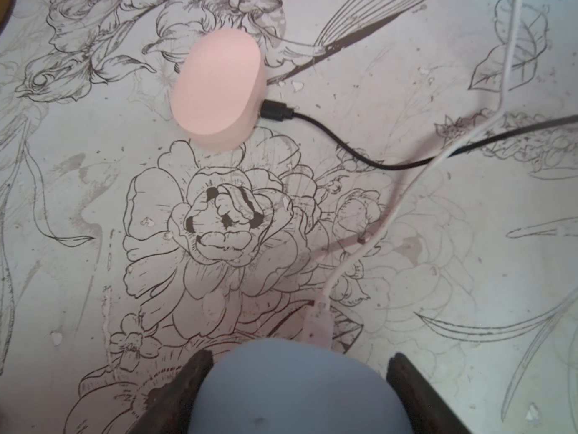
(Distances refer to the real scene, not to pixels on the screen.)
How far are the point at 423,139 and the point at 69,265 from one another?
19.5cm

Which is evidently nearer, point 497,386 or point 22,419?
point 497,386

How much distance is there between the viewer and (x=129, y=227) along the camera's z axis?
0.154m

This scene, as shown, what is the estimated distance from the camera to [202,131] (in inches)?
5.25

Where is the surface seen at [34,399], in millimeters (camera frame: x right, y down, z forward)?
(-119, 80, 140)

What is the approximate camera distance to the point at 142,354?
5.42 inches

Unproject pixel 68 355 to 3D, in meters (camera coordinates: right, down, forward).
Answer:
(-0.106, 0.062, 0.142)

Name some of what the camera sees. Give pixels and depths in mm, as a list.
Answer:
- grey-blue headset case (300,410): 69 mm

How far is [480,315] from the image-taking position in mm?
122

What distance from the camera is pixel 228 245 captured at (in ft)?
0.473

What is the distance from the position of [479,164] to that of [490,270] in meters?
0.049

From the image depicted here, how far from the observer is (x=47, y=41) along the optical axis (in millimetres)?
193

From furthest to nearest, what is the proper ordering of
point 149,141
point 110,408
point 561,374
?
point 149,141
point 110,408
point 561,374

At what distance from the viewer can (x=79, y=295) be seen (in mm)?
149

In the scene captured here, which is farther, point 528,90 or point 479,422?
point 528,90

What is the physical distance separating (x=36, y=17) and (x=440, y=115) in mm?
273

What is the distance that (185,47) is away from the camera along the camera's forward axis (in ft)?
0.582

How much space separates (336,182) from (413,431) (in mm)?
100
